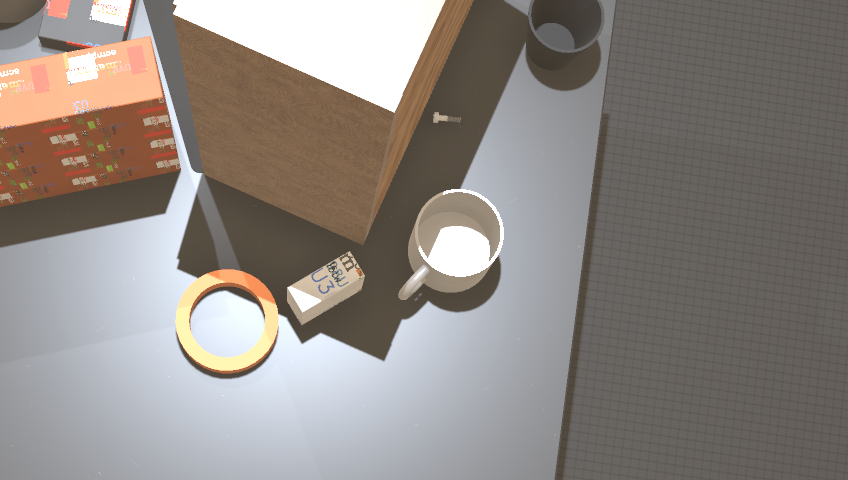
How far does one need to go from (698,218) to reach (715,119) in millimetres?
160

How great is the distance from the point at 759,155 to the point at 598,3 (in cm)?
101.9

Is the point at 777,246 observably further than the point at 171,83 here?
Yes

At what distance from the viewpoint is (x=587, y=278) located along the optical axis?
2685 millimetres

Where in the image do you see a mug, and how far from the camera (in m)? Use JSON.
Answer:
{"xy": [453, 242], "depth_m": 1.830}

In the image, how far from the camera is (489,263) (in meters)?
1.732

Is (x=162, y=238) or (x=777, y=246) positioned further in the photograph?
(x=777, y=246)

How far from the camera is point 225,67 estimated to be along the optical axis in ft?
4.565

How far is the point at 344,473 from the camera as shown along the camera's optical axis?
178.1cm

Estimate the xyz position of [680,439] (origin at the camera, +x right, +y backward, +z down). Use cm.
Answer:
(38.3, -264.9, 29.8)

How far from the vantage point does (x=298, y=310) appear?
1746mm

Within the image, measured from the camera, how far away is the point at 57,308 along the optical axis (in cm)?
179.0

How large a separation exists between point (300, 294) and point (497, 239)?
0.205 meters

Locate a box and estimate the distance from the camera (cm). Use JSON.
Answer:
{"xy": [325, 288], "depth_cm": 172.5}

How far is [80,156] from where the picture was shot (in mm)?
1682

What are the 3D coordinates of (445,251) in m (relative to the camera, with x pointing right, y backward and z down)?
(0.022, -1.828, 0.012)

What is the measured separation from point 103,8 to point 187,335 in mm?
350

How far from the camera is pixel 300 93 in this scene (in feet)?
4.496

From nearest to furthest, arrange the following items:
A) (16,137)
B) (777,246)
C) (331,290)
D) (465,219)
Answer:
(16,137) → (331,290) → (465,219) → (777,246)
